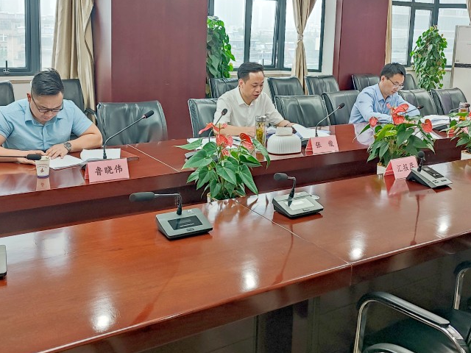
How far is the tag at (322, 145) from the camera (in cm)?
348.4
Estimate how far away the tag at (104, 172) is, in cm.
261.2
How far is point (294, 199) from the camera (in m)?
2.238
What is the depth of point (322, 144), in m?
3.438
